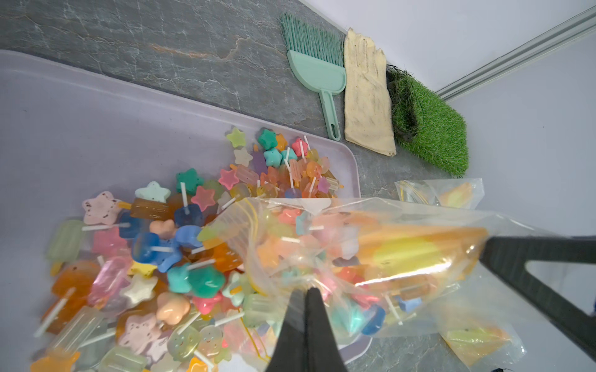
<question>In this picture, how far from the camera is the surface at (x=299, y=126)?</question>
<answer>11.9 inches.</answer>
<question>How far is the surface at (x=135, y=300) to the tray at (x=80, y=122)?</question>
<answer>5.4 inches.</answer>
<question>i need the depth for the surface at (x=417, y=48)</question>
<answer>20.3 inches.</answer>
